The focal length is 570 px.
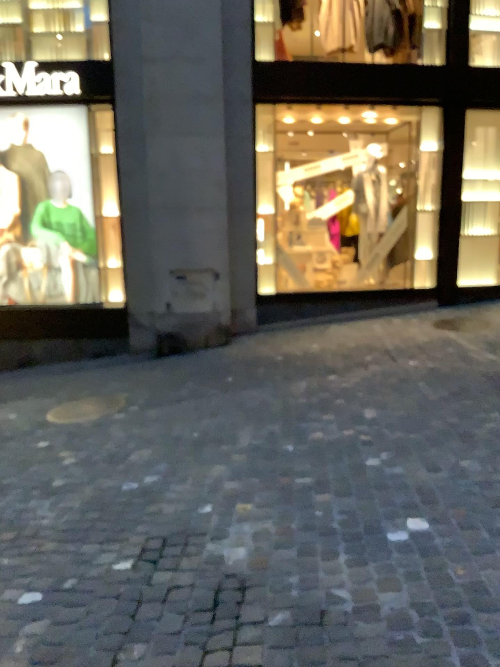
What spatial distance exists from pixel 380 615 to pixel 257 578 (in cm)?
52

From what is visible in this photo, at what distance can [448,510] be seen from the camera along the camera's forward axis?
2.59 meters

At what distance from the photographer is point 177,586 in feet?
7.49

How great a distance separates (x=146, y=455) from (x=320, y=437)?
1.17 meters

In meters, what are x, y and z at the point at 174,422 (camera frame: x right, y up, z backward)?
(-0.59, -0.76, -4.47)

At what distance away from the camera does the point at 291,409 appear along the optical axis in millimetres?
4445

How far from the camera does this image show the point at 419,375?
486 cm

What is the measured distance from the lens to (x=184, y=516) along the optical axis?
287 centimetres

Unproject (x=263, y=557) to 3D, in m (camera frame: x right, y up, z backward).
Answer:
(0.06, -0.99, -2.41)

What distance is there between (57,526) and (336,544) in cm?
144

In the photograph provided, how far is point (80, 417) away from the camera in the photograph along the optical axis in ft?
16.3

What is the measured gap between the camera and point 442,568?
2.18 m

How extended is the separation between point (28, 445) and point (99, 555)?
202 cm

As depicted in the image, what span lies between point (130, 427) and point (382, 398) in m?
1.99

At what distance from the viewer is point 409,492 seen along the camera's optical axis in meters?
2.82

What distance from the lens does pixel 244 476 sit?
327 cm

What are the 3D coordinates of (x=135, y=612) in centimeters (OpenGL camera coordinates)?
(-43, -109, -215)

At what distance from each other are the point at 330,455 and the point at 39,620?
1.84 metres
